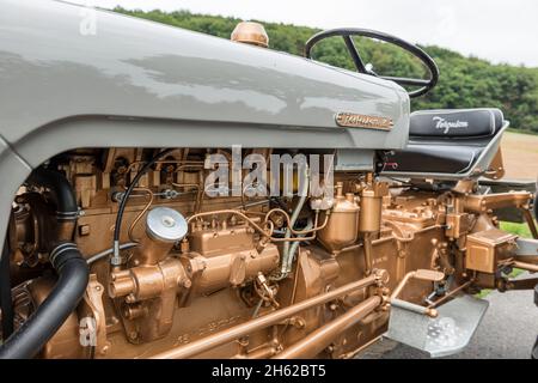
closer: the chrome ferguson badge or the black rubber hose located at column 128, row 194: the black rubber hose
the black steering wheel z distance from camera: 2.16 metres
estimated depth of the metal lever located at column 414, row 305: 2.05 metres
